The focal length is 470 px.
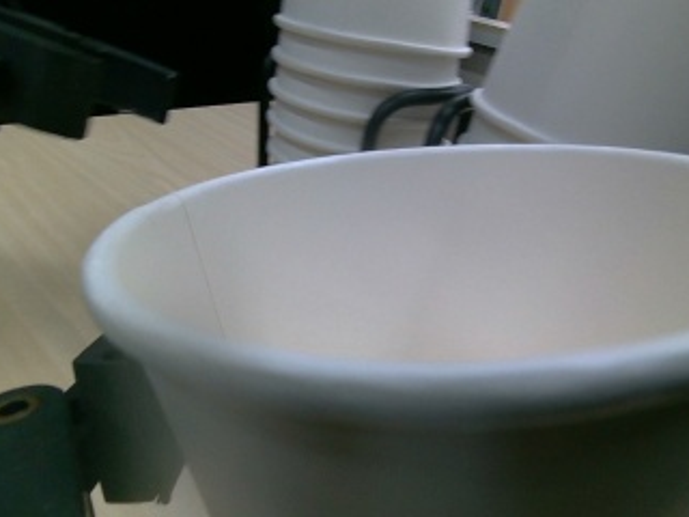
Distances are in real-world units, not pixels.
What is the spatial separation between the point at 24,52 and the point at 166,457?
115 mm

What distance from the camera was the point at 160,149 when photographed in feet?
1.403

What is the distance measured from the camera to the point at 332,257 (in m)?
0.099

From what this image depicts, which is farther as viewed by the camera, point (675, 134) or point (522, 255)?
point (675, 134)

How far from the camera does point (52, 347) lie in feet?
0.712

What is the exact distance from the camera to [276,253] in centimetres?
9.4

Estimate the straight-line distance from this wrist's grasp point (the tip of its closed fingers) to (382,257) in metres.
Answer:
0.016

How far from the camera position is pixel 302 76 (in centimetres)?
19.0

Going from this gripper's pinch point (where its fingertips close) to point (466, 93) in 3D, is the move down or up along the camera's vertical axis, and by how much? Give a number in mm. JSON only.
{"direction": "up", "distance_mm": 67}

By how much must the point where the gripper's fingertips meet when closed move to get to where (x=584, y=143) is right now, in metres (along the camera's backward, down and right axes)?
(-0.014, -0.039, 0.051)

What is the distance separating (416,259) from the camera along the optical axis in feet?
0.322

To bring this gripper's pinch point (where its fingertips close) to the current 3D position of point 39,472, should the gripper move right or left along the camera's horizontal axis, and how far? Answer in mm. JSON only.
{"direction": "left", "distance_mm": 51}

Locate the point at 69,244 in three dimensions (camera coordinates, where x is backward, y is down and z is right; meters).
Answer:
(-0.287, -0.008, -0.162)

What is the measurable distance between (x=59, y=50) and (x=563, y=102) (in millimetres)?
137

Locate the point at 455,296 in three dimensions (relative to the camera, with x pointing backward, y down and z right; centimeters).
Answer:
(-9.7, 0.8, 2.3)

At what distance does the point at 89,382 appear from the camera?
7.1 centimetres

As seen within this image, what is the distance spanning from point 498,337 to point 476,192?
0.030 meters

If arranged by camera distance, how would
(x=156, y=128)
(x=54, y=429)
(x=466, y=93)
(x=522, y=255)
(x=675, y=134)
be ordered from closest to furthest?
(x=54, y=429)
(x=522, y=255)
(x=675, y=134)
(x=466, y=93)
(x=156, y=128)

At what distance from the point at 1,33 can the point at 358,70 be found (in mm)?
108

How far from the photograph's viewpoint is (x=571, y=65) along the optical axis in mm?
124

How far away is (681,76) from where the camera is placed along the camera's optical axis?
0.114 m

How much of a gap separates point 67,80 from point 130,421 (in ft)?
0.338

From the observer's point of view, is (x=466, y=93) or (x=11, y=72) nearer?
(x=11, y=72)

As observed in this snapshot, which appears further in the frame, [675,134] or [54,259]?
[54,259]

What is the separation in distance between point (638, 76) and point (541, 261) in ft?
0.217

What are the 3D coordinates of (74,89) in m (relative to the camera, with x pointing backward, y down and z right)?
(-0.133, -0.046, -0.074)

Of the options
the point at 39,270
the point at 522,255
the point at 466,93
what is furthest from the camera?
the point at 39,270
